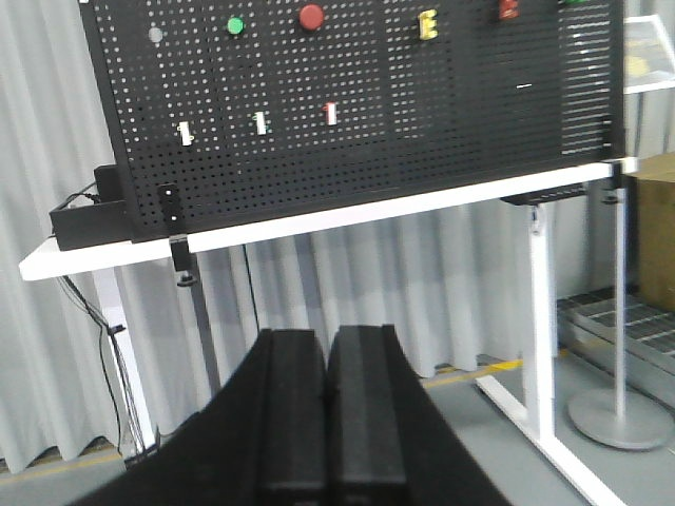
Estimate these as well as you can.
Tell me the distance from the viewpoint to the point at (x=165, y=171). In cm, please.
87.7
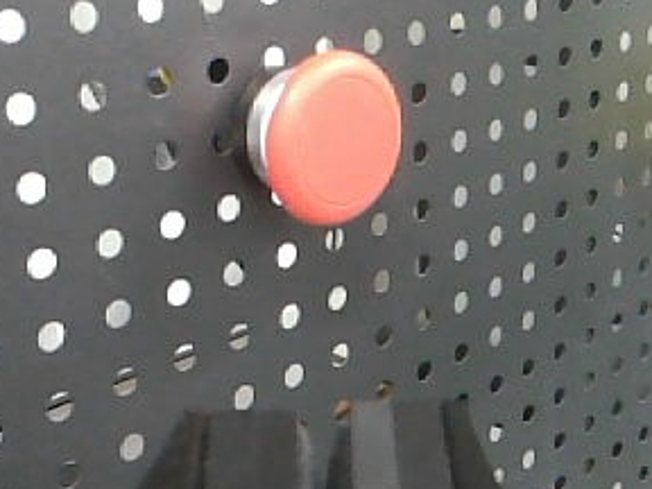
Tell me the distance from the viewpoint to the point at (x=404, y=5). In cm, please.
28.1
